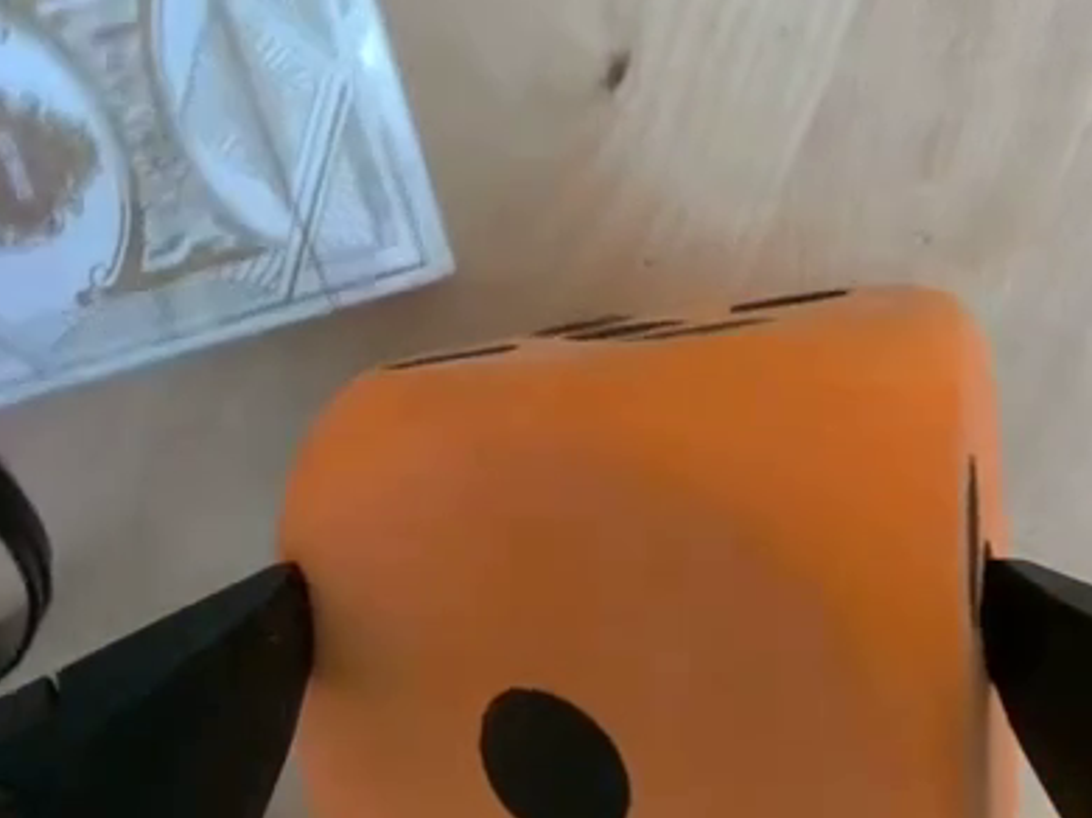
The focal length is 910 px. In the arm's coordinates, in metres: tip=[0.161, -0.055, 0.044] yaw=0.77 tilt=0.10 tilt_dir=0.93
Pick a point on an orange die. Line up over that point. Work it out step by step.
Orange die: at (373, 536)
Spot straight below the gripper: (647, 597)
Gap right in the picture ≈ -0.031 m
Gap up in the picture ≈ 0.011 m
Picture right, in the arm's axes = (cos(yaw), sin(yaw)) = (cos(0.77), sin(0.77)) = (0.718, 0.696)
Picture up, in the arm's axes = (-sin(yaw), cos(yaw)) = (-0.696, 0.718)
Move = gap right × picture right + gap up × picture up = -0.031 × (0.718, 0.696) + 0.011 × (-0.696, 0.718) = (-0.030, -0.014) m
Goal = tip + move = (0.161, -0.055) + (-0.030, -0.014) = (0.131, -0.069) m
Length of the move = √((-0.030)² + (-0.014)²) = 0.033 m
Lined up to begin with (within 0.02 m)? 0.033 ≥ 0.02, so no
